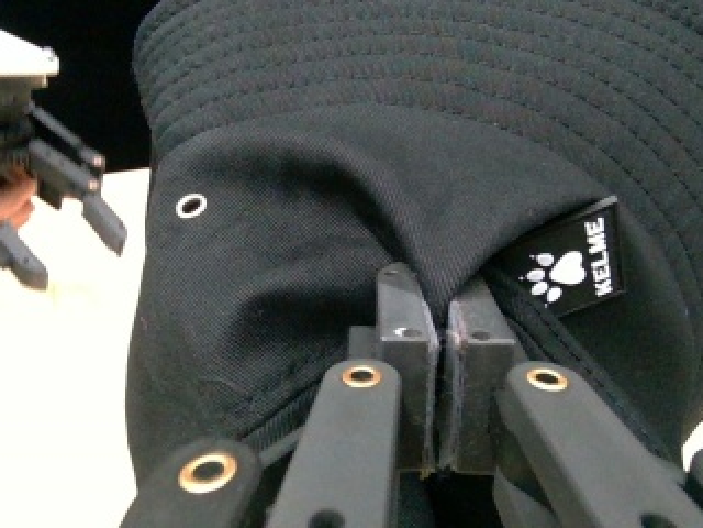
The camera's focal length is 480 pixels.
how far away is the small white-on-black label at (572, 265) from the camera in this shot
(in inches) 3.7 in
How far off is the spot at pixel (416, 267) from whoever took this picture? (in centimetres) 9.0 cm
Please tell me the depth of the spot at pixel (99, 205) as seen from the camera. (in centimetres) 32.7 cm
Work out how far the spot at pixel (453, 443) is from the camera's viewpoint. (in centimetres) 8.0 cm
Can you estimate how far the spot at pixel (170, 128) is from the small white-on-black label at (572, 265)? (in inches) 3.9 in
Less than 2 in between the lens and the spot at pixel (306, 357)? no
